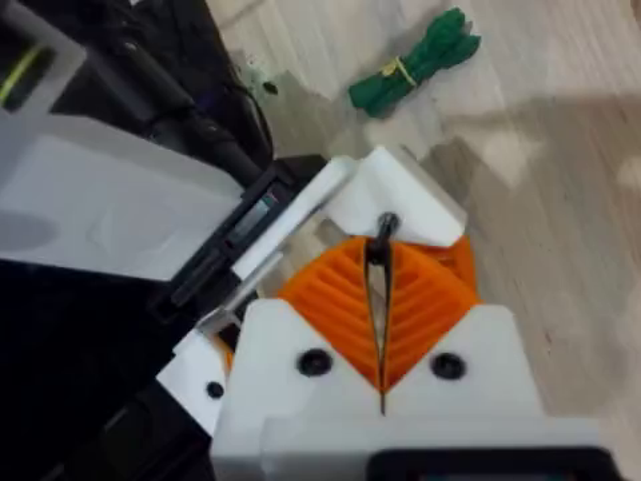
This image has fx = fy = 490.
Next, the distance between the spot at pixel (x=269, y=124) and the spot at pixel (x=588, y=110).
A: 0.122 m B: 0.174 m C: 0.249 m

C

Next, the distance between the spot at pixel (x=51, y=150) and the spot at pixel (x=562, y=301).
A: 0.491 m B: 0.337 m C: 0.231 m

B

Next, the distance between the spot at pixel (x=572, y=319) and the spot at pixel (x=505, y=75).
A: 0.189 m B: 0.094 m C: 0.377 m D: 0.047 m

A

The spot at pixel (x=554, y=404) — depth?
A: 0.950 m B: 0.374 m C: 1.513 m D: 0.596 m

B

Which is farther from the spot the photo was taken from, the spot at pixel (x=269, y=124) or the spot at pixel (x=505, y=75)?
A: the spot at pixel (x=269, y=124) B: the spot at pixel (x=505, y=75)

A

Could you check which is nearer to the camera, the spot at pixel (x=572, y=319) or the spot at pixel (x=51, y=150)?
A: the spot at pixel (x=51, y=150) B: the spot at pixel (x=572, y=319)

A

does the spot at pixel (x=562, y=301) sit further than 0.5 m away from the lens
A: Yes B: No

B

